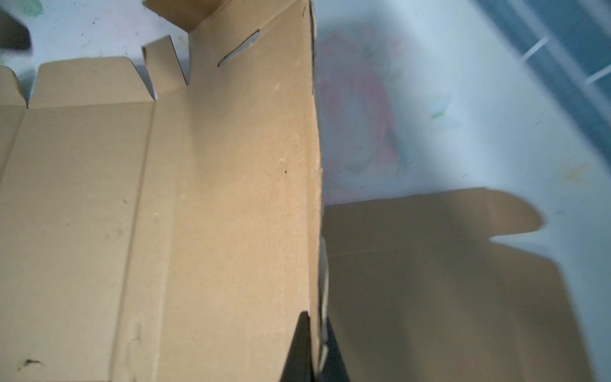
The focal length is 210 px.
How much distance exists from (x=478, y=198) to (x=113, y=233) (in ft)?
1.169

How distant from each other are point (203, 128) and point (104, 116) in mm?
139

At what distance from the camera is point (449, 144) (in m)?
0.239

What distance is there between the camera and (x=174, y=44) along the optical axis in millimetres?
265

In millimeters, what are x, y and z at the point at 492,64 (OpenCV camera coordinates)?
(213, -150, 254)

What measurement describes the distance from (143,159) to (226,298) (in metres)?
0.158

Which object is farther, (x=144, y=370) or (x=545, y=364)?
(x=545, y=364)

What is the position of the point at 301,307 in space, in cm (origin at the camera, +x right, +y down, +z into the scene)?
(-0.5, 5.9, 12.6)

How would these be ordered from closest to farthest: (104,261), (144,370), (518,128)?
(144,370) → (104,261) → (518,128)

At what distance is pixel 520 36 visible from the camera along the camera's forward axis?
273 mm

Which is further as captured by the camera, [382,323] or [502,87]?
[502,87]

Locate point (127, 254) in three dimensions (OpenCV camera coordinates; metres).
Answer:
(-0.162, 0.045, 0.190)

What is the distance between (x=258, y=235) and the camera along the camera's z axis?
13.9 centimetres

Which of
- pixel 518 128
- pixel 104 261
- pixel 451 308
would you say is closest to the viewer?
pixel 104 261

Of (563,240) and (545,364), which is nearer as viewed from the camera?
(545,364)

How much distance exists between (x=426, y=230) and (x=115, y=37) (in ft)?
1.410

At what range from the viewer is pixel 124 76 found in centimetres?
24.4

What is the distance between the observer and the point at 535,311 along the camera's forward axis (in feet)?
0.670

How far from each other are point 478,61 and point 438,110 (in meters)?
0.079

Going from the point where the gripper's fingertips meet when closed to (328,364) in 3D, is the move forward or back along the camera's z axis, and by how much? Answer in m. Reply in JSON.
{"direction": "back", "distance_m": 0.029}

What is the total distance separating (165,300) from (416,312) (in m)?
0.223

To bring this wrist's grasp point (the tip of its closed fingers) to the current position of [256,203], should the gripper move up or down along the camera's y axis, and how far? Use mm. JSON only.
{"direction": "up", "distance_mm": 48}

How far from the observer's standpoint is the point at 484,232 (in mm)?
220

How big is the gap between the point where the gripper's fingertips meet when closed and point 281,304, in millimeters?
40

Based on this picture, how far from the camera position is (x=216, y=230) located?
15.7 cm

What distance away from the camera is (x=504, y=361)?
0.662ft

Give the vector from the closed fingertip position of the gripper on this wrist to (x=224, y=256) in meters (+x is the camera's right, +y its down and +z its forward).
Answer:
(-0.059, -0.014, 0.055)
